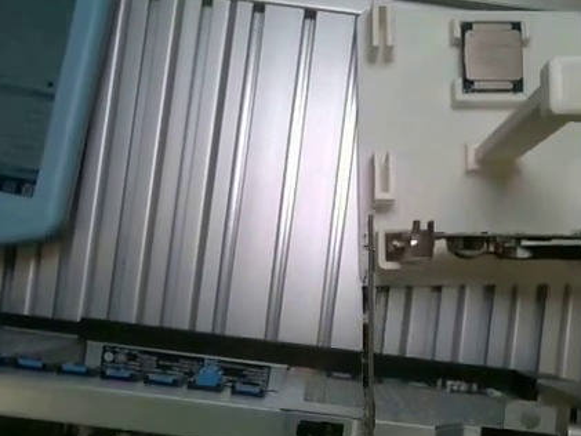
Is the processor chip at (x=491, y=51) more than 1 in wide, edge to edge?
Yes
